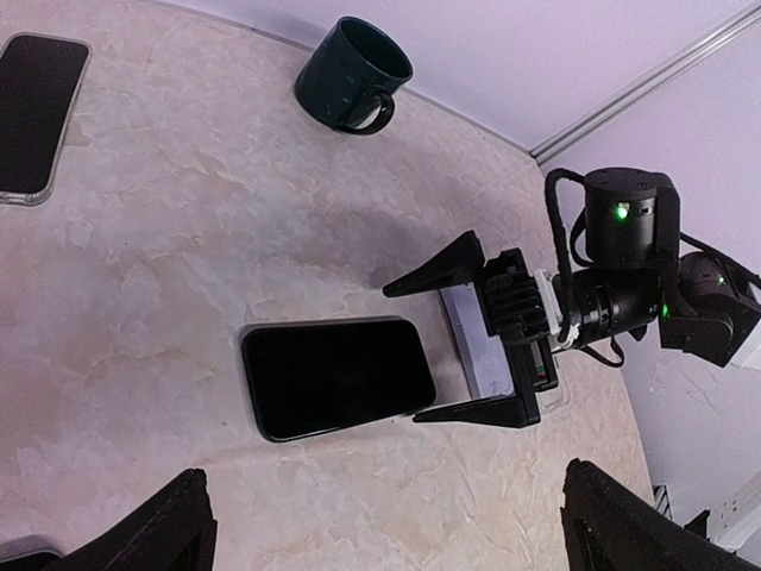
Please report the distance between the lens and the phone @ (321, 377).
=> 26.7 centimetres.
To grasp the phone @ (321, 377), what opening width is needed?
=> 7.2 centimetres.
